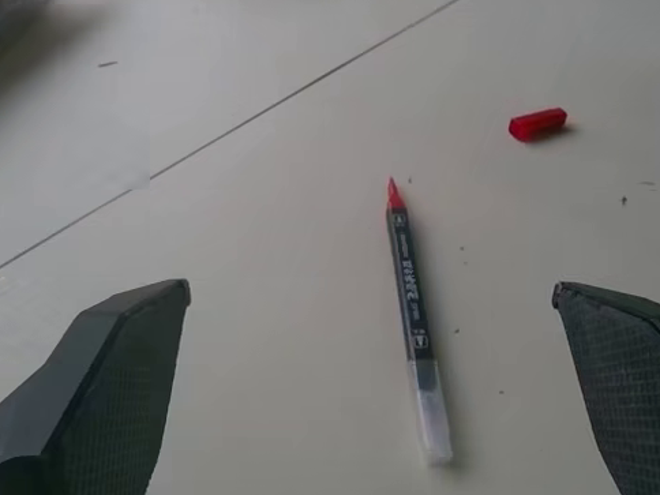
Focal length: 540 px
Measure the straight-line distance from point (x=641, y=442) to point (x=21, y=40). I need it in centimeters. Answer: roughly 37.8 cm
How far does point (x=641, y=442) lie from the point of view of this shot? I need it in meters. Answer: The camera is 0.075 m from point (x=641, y=442).
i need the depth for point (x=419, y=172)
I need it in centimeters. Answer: 25.5 cm.
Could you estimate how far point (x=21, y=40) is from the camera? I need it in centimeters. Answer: It's about 32.8 cm away.
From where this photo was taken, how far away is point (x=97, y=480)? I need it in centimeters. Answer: I'd estimate 6.4 cm.
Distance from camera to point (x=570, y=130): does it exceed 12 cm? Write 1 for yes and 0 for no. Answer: 1
